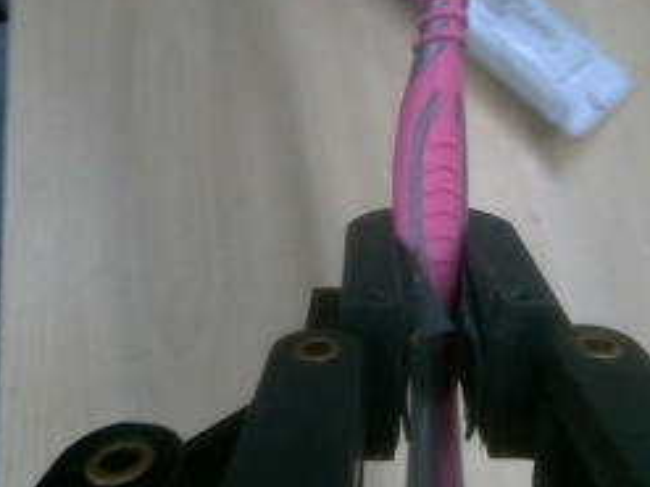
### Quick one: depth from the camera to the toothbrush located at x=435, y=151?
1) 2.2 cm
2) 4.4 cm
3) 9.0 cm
3

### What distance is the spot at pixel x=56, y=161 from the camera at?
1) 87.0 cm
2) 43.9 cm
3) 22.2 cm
3

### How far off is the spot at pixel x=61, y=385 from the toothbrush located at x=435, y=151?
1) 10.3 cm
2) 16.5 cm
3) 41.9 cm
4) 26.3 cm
2

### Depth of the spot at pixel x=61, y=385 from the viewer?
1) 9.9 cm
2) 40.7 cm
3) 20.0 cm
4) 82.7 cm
3

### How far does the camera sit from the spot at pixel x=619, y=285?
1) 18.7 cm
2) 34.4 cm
1

